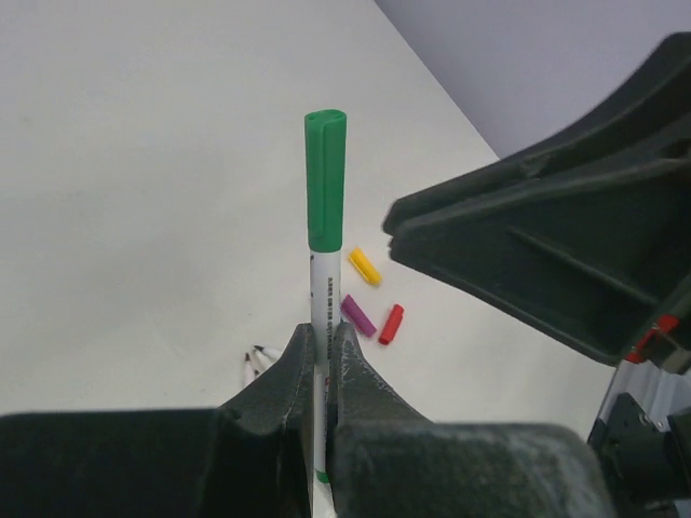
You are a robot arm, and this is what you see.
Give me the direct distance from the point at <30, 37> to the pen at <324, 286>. about 38.6 centimetres
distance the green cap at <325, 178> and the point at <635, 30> about 61.3 centimetres
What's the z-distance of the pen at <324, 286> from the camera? about 13.5 centimetres
